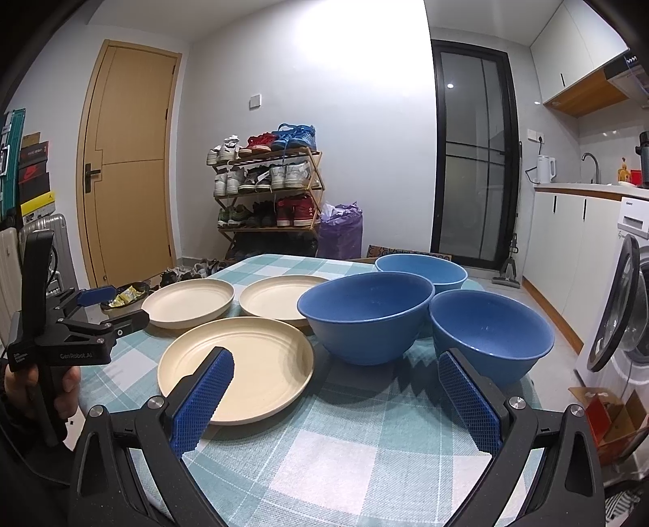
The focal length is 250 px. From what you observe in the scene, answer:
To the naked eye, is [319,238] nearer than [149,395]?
No

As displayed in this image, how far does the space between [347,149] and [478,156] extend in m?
1.153

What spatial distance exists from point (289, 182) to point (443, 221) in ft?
4.393

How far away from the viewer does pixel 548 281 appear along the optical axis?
128.9 cm

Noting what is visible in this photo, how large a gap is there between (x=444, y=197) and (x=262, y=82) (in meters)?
1.688

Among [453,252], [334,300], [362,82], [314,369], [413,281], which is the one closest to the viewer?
[314,369]

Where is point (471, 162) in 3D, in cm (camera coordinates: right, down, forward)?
(110.1, -96.9, 164.9)

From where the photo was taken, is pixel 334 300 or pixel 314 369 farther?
pixel 334 300

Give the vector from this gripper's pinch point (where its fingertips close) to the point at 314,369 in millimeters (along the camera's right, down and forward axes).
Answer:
(-28, 75, 170)

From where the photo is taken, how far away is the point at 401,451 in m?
0.184

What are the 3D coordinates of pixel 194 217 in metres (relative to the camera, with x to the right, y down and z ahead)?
(-1.253, -0.563, 1.897)

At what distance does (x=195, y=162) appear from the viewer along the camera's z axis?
170.7 centimetres

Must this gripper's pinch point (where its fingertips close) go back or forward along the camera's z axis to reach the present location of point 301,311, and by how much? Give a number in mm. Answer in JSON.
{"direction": "forward", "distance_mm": 142}

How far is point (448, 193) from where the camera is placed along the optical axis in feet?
5.932

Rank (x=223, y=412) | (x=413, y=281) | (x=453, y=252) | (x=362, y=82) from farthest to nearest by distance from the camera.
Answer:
(x=453, y=252) → (x=362, y=82) → (x=413, y=281) → (x=223, y=412)

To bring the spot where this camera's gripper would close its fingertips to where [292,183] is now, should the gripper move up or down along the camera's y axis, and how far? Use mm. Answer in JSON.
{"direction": "up", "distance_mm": 539}

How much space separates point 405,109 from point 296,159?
695mm

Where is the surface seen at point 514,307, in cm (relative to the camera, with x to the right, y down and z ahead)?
(25.7, 3.9, 29.1)

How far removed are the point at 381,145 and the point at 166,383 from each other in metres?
1.446

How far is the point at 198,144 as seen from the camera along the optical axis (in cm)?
163.6

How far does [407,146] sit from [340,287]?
1.210 m

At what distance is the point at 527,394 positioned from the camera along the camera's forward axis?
224 mm

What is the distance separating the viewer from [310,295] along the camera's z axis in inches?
13.40

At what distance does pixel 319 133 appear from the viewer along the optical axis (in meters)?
1.341

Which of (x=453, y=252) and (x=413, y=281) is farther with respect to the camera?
(x=453, y=252)

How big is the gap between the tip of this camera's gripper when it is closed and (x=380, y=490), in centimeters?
14.0

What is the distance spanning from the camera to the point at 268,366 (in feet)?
0.952
